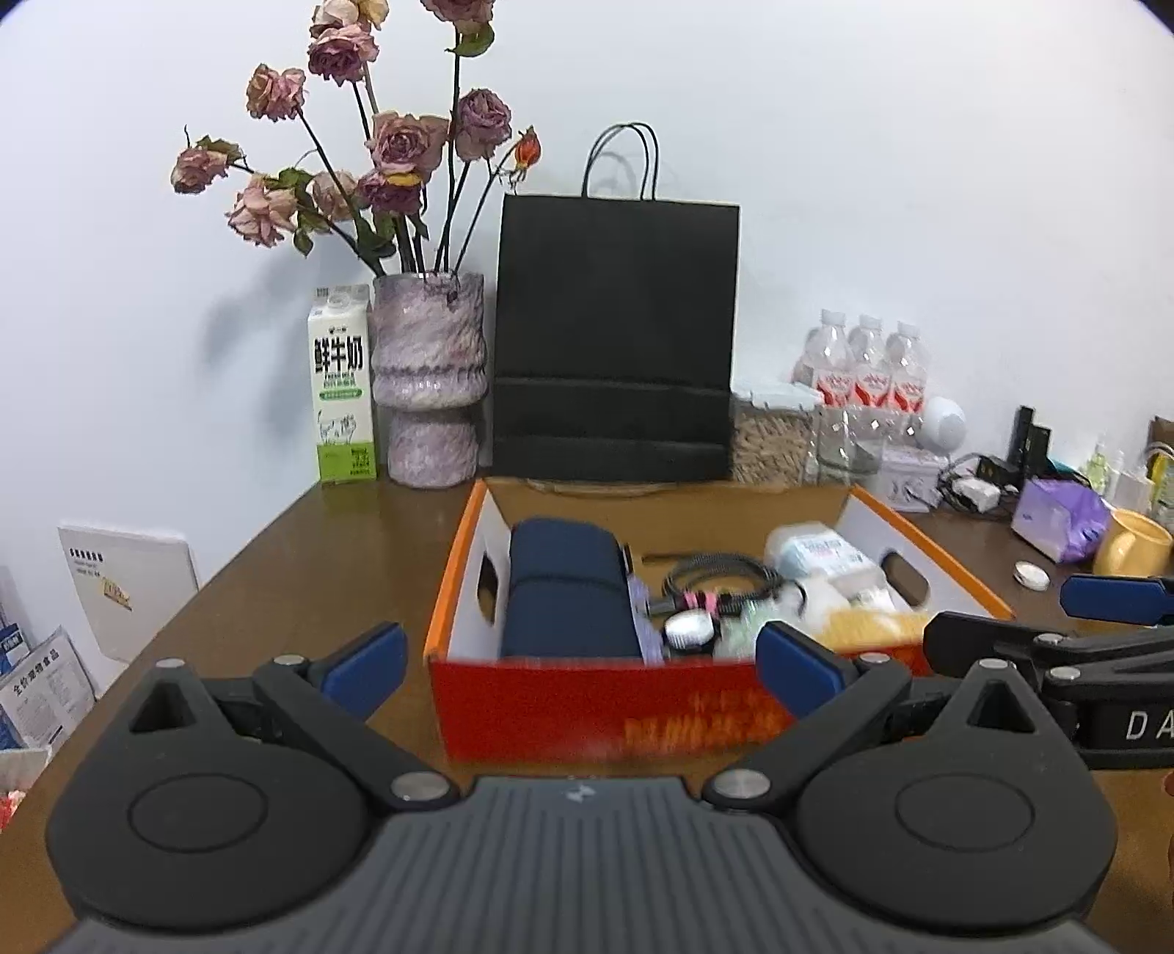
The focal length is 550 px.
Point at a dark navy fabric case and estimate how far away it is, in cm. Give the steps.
Location: (569, 599)
Opposite edges: (507, 588), (630, 589)
Apparent size = √((630 − 507)² + (589 − 588)²) = 123 px
True size ≈ 7.1 cm
Depth = focal length × true size ÷ apparent size = 550 × 7.1 ÷ 123 = 31.7 cm
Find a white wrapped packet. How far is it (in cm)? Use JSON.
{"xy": [822, 555], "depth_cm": 38.2}
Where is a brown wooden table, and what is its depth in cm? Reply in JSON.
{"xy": [316, 558], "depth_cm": 44.2}
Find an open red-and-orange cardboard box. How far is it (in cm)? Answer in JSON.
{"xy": [602, 716], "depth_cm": 23.4}
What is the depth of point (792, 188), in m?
0.587
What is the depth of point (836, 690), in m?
0.097
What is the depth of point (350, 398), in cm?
59.0
